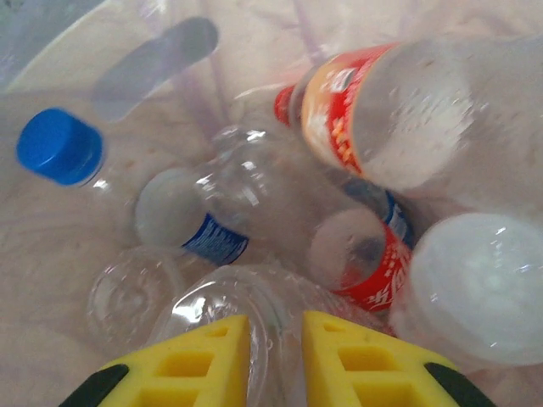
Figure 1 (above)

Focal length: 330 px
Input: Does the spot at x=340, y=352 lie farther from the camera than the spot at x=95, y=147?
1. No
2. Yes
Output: 1. No
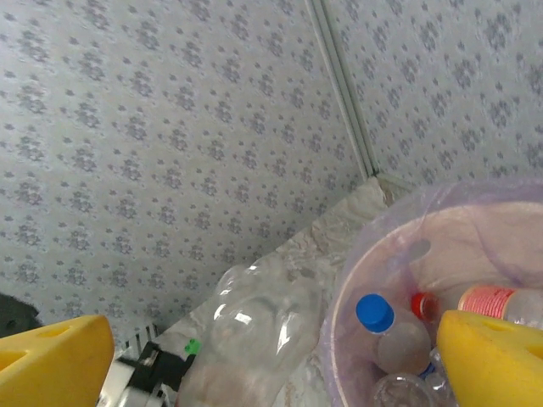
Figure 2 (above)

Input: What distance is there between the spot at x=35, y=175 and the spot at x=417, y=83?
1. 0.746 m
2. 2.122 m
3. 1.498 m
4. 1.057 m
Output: 1. 0.746 m
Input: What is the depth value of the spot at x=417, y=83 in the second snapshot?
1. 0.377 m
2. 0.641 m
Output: 2. 0.641 m
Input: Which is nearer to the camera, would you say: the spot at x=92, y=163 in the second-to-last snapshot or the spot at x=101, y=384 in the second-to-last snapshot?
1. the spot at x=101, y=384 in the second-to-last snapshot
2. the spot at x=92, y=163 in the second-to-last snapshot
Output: 1. the spot at x=101, y=384 in the second-to-last snapshot
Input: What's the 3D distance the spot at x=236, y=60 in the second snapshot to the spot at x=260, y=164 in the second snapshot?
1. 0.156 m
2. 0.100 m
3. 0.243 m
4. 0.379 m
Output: 3. 0.243 m
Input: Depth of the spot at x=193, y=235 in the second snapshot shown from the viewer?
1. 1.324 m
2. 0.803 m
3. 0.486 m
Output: 2. 0.803 m
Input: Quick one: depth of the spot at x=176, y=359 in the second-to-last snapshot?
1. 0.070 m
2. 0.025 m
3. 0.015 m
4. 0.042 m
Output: 1. 0.070 m
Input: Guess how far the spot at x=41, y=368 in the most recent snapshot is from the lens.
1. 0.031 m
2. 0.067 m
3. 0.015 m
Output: 2. 0.067 m
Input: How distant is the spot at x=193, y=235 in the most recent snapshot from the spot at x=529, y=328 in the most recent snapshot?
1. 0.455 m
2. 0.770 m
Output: 2. 0.770 m
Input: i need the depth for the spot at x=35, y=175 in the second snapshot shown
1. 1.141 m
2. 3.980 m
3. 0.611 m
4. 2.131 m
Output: 3. 0.611 m
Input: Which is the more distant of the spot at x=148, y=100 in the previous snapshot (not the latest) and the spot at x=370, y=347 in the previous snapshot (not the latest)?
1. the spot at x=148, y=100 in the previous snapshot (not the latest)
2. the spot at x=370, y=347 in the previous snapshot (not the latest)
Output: 1. the spot at x=148, y=100 in the previous snapshot (not the latest)
